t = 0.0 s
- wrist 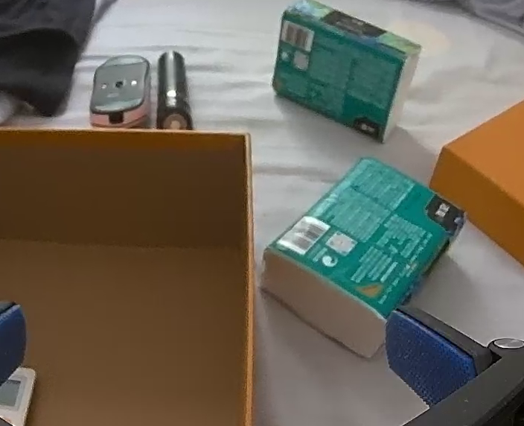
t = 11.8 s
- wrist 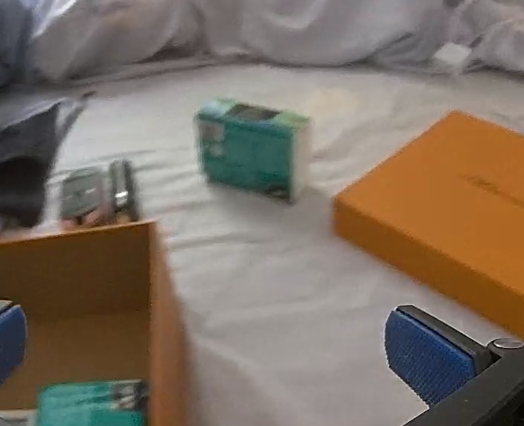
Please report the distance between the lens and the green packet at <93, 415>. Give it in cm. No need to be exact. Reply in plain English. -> The distance between the lens and the green packet at <93, 415> is 41 cm.
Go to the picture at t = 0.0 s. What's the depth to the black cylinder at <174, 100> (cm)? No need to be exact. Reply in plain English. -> As far as I can tell, the black cylinder at <174, 100> is 53 cm from the camera.
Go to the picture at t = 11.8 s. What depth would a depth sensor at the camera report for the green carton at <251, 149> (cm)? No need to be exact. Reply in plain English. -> From the lens, the green carton at <251, 149> is about 66 cm away.
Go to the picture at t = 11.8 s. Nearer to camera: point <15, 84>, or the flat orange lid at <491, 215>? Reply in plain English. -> When point <15, 84> and the flat orange lid at <491, 215> are compared by distance to the camera, the closer is the flat orange lid at <491, 215>.
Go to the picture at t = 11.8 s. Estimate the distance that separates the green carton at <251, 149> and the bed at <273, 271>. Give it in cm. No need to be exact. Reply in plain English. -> The green carton at <251, 149> and the bed at <273, 271> sit about 16 cm from each other.
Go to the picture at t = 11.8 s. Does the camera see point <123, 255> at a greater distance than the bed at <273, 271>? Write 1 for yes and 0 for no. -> 0
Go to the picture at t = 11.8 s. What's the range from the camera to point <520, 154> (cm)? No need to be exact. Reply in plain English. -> The estimated depth of point <520, 154> from the camera is 63 cm.
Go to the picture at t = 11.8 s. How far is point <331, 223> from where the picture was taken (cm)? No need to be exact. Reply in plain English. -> Point <331, 223> has a depth from the camera of 65 cm.
